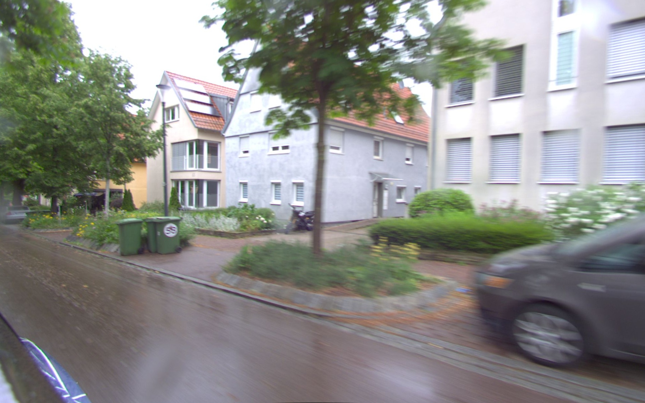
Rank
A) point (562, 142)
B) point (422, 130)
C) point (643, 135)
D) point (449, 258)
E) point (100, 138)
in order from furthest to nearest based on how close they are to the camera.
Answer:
1. point (422, 130)
2. point (100, 138)
3. point (562, 142)
4. point (643, 135)
5. point (449, 258)

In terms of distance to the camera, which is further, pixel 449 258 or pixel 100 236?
pixel 100 236

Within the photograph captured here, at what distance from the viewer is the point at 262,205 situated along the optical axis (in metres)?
18.8

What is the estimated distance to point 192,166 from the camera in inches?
943

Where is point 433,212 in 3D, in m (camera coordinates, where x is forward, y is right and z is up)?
(10.74, 3.71, -0.38)

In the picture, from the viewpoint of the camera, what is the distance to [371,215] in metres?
19.2

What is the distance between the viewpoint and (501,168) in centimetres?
1124

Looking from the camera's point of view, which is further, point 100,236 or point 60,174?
point 60,174

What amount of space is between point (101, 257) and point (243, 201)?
10367 mm

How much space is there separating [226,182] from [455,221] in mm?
15658

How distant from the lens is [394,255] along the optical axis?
28.2 feet

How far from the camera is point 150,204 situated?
93.4 feet

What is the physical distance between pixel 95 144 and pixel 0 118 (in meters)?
8.00

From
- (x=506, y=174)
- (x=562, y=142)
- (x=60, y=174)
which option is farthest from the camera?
(x=60, y=174)

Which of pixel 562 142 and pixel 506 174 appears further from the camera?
pixel 506 174

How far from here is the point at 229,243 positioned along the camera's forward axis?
40.5 ft

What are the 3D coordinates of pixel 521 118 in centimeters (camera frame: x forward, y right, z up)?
(1066, 650, 255)

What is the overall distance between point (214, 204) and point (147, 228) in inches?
567

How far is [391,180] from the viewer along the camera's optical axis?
1872 cm

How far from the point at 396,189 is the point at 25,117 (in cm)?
2261

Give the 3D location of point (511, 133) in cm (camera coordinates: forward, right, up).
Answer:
(1099, 638, 212)

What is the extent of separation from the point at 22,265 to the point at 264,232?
25.4ft

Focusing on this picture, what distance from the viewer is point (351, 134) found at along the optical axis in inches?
701
